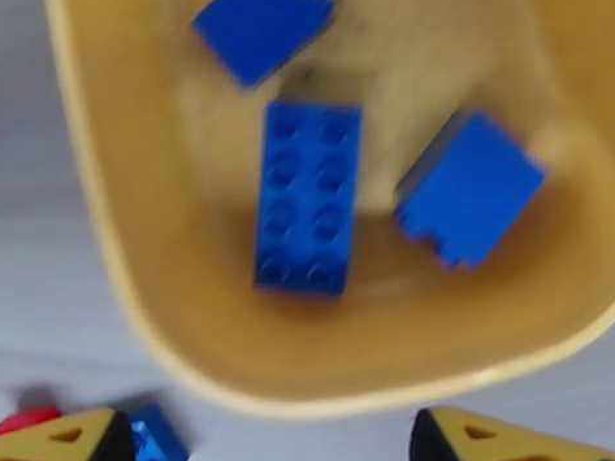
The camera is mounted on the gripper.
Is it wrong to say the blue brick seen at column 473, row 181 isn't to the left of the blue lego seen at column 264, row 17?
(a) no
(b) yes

(a)

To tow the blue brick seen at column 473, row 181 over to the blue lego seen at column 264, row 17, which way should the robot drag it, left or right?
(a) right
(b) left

(b)

